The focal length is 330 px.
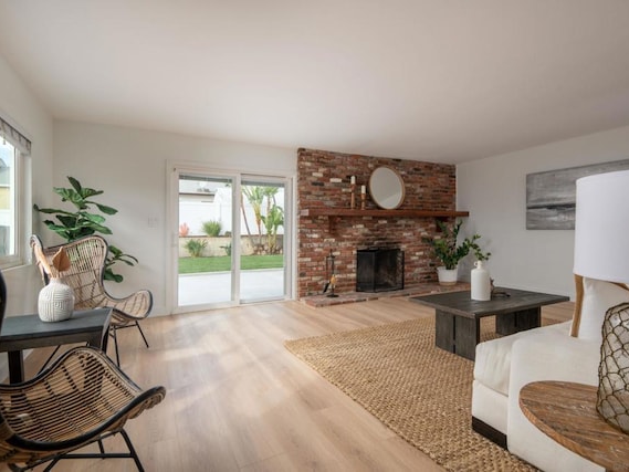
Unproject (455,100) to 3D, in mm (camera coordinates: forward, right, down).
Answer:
(3122, 1338, -1284)

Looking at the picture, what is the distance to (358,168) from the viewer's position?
545cm

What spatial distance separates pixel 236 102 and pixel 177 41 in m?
1.02

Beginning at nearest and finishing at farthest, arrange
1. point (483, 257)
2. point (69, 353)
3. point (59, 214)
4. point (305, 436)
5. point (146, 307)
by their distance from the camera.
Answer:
point (69, 353) < point (305, 436) < point (146, 307) < point (59, 214) < point (483, 257)

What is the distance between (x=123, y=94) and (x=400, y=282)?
181 inches

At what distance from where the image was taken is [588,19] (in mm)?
1923

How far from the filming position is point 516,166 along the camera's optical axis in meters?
5.26

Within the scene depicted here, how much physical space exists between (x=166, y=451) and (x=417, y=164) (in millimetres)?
5597

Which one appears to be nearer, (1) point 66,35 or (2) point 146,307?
(1) point 66,35

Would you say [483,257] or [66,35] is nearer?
[66,35]

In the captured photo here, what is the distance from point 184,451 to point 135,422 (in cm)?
44

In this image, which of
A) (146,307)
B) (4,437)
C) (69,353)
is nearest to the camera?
(4,437)

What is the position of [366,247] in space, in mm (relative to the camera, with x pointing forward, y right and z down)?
(5523, 869, 184)

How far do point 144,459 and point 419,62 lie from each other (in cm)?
292

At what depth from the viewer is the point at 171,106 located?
3.28m

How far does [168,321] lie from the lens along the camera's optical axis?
3.93 metres

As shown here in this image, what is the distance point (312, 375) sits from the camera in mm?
2430

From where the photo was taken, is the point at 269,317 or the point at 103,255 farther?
the point at 269,317

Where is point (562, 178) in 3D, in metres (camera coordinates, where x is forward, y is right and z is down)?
(4.65, 3.49, -0.81)

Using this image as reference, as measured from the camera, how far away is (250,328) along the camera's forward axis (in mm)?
3588

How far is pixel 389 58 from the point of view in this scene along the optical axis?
236 centimetres

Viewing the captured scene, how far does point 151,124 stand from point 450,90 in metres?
3.21

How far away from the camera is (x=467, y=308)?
2550 millimetres
